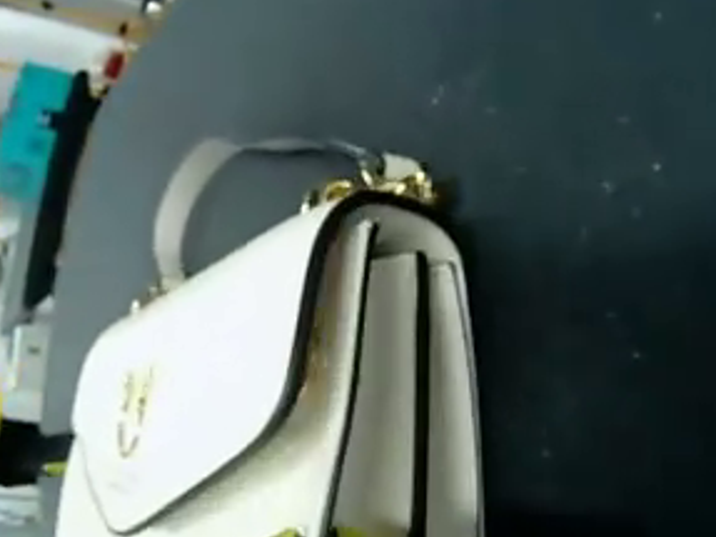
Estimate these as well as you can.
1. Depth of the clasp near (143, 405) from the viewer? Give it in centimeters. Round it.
Roughly 15cm
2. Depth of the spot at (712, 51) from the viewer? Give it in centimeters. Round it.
Roughly 9cm
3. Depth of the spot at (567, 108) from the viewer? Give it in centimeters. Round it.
Roughly 12cm
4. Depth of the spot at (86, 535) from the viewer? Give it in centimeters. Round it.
Roughly 18cm
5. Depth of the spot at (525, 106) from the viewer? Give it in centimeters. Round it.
Roughly 13cm
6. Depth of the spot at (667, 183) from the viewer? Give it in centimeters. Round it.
Roughly 10cm
